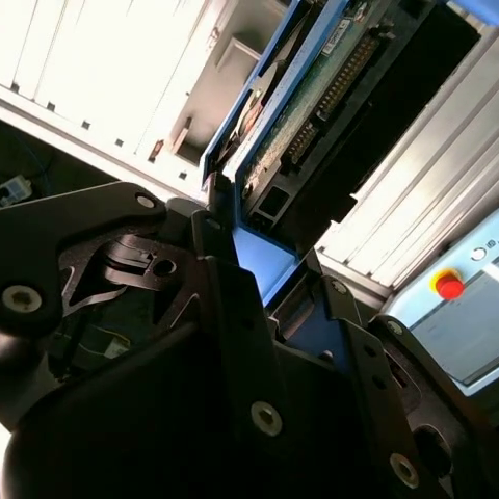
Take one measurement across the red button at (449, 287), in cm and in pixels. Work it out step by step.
Real size: about 3.1 cm
Endpoints: (439, 277), (458, 296)
Size in the image = sqrt((458 - 439)^2 + (296 - 277)^2) = 27 px
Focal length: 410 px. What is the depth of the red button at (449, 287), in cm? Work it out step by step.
Distance from the camera = focal length * real size / size in the image = 410 * 3.1 / 27 = 47.1 cm
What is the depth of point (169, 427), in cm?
6.5
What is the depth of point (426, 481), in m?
0.072
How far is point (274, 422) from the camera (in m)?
0.068
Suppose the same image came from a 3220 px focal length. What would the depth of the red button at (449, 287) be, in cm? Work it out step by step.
Distance from the camera = focal length * real size / size in the image = 3220 * 3.1 / 27 = 369.7 cm
